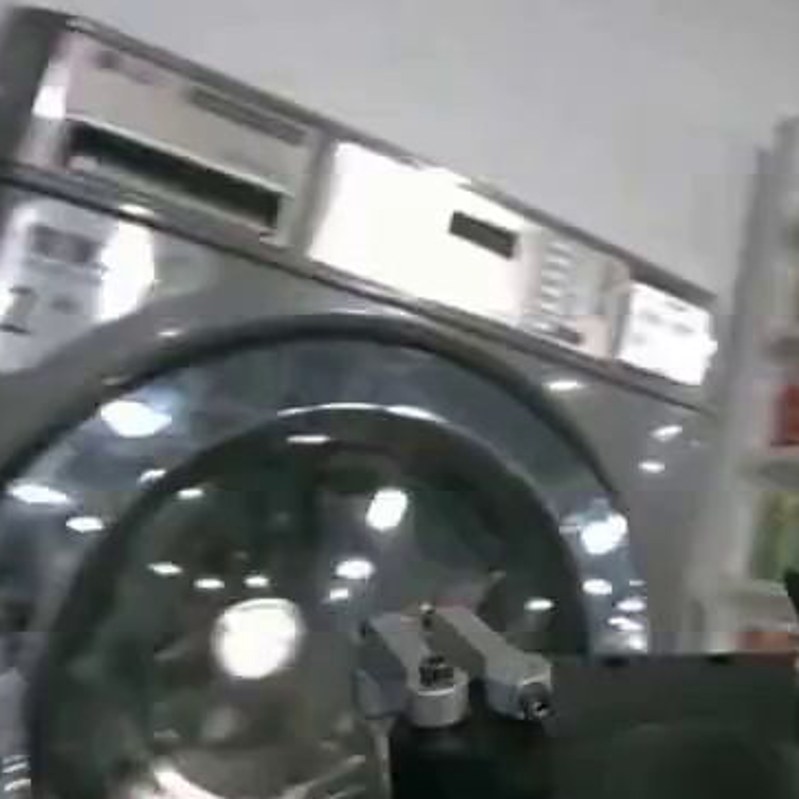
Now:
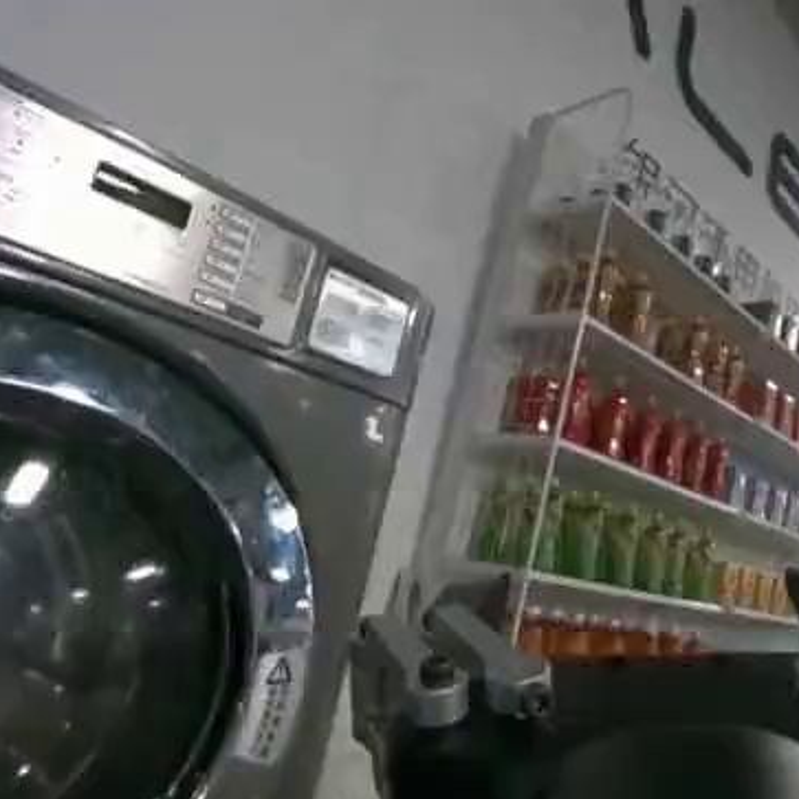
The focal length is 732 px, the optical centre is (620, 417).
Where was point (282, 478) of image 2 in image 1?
[609, 491]
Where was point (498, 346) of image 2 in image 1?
[764, 359]
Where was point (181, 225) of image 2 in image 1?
[509, 255]
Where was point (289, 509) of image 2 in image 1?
[615, 521]
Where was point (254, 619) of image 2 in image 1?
[589, 629]
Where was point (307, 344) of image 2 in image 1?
[620, 358]
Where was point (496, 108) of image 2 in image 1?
[743, 122]
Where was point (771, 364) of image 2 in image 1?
out of view
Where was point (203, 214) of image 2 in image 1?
[529, 244]
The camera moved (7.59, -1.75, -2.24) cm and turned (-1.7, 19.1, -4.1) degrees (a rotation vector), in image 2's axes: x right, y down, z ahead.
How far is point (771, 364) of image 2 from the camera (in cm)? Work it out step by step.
In image 1: out of view, so can't triangulate
Depth ≈ 283.4 cm
